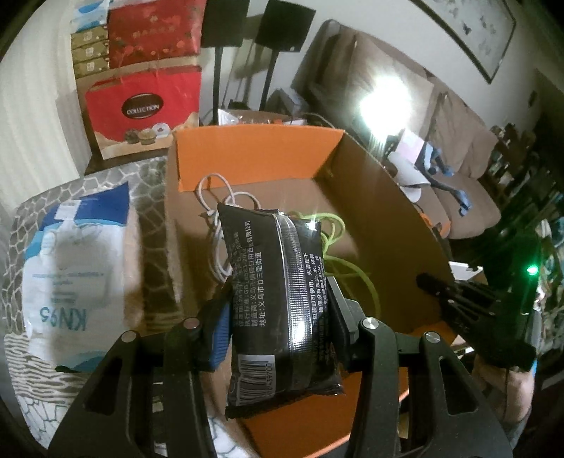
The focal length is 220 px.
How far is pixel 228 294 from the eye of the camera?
0.324 feet

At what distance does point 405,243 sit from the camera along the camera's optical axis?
24.4 cm

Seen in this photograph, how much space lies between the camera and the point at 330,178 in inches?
13.67

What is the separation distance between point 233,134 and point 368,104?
484 millimetres

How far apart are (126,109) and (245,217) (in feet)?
1.88

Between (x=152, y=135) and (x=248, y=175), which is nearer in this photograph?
(x=248, y=175)

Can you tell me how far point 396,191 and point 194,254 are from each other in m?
0.26

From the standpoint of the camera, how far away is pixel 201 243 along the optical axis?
0.767 ft

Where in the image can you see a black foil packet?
[279,299]

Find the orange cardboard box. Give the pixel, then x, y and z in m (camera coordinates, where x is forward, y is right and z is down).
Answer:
(254, 155), at (0.270, -0.033, -0.093)

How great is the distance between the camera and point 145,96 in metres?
0.40

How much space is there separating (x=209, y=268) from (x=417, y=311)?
258 mm

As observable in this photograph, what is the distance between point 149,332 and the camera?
0.545 ft

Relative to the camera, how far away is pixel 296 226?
111 mm

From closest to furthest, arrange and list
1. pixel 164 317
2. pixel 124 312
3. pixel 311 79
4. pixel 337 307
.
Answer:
1. pixel 337 307
2. pixel 124 312
3. pixel 164 317
4. pixel 311 79

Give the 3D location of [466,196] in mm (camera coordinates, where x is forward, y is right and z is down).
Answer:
(862, 1025, -173)

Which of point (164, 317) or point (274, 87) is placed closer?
point (164, 317)

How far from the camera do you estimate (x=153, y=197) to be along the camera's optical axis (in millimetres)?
256

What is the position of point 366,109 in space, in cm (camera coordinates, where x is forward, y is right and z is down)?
(50.6, 23.9, -32.6)
